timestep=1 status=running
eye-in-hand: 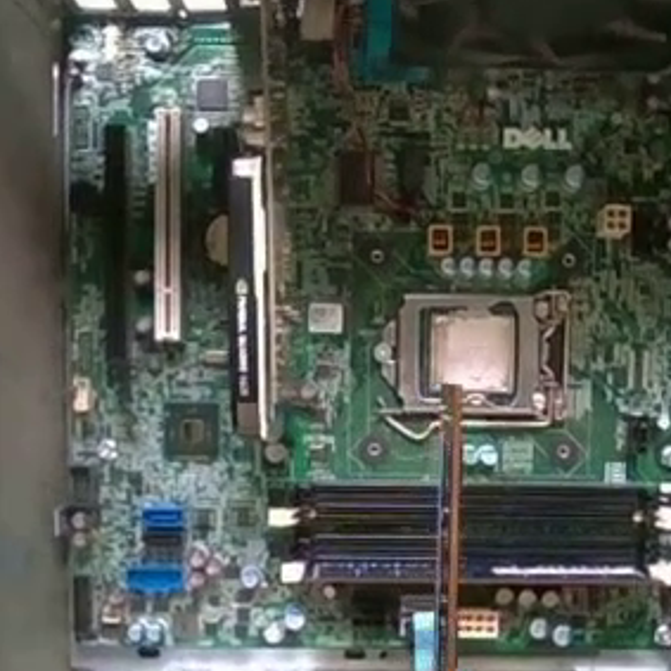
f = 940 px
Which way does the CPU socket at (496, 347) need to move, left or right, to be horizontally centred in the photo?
left
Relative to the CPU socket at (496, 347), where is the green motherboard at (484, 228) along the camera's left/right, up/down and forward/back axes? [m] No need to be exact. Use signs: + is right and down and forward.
(-0.01, -0.04, -0.01)
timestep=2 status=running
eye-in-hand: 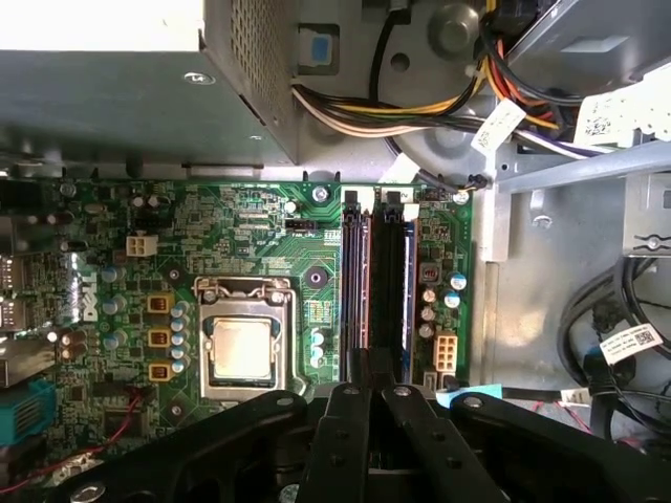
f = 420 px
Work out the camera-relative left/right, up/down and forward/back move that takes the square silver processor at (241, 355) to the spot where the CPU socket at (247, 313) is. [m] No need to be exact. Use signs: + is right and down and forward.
(0.00, -0.02, 0.00)
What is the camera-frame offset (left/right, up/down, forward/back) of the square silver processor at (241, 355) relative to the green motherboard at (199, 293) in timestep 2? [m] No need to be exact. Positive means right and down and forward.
(0.02, 0.03, 0.00)
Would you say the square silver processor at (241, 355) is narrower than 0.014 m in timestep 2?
nope
